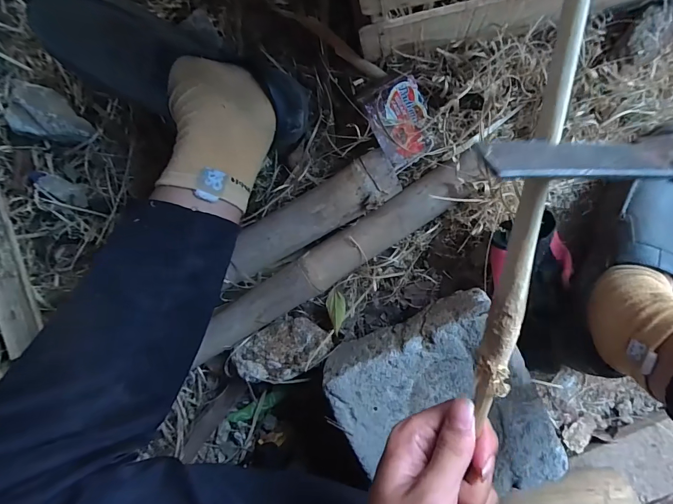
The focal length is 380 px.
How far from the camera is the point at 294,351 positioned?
17.76 inches

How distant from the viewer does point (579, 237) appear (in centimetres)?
42.1

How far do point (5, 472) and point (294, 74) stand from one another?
17.49 inches

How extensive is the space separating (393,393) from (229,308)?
215mm

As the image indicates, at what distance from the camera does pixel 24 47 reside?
0.490 meters

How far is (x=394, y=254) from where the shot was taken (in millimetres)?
449

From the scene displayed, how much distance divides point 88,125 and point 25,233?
152mm

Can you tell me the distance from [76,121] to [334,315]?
0.387 meters

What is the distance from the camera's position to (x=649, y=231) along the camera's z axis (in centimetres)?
35.1

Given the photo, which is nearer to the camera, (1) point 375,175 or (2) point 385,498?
(2) point 385,498

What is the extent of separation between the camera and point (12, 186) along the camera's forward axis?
494 mm

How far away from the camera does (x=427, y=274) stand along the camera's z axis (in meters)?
0.457

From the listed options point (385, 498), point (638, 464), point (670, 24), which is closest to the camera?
point (385, 498)

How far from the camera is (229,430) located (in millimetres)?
522

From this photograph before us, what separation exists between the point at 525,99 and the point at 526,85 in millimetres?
13

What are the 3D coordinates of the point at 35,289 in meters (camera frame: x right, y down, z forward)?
(-0.351, 0.044, 0.475)

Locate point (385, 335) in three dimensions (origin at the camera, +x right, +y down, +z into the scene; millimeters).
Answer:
(56, 92, 417)

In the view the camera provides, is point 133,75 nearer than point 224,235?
No

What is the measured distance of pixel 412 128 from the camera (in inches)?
16.37

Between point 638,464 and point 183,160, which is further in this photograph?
point 638,464

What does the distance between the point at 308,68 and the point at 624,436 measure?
1.880 ft

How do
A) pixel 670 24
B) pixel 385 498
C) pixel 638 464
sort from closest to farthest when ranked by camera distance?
1. pixel 385 498
2. pixel 670 24
3. pixel 638 464

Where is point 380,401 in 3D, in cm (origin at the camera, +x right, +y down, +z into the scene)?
(4.5, 14.8, 37.4)
